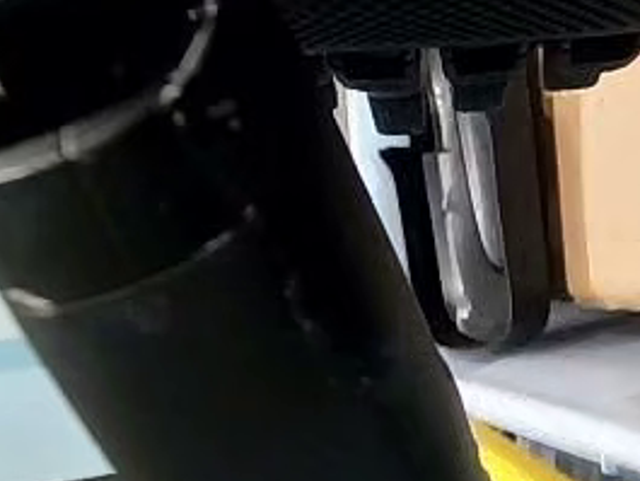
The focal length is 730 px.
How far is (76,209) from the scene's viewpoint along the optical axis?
0.056 metres

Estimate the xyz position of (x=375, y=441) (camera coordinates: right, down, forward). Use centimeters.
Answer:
(0.5, 1.9, 6.7)

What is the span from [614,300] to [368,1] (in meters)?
0.397

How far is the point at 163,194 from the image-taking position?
5.7 centimetres

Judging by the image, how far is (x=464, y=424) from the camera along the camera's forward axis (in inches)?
3.01

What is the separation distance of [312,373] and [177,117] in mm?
24

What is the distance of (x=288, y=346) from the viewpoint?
0.209 feet

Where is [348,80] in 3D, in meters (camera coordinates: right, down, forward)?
(0.005, -0.025, 0.119)

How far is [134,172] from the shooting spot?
0.056 m

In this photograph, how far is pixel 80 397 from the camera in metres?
0.067

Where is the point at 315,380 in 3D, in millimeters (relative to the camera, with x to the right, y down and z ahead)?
(0, 12, 65)

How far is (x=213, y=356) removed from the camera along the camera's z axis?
6.2cm

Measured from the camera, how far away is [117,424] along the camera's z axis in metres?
0.066

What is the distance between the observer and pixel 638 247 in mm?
402

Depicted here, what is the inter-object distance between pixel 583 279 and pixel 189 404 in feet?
1.385

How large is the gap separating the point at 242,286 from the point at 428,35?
3.6 centimetres
